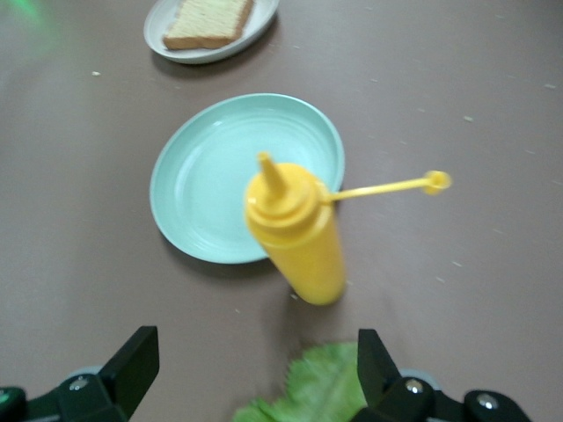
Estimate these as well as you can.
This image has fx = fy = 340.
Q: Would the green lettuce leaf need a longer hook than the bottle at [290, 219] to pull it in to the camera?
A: Yes
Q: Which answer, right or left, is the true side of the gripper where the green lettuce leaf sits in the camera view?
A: Right
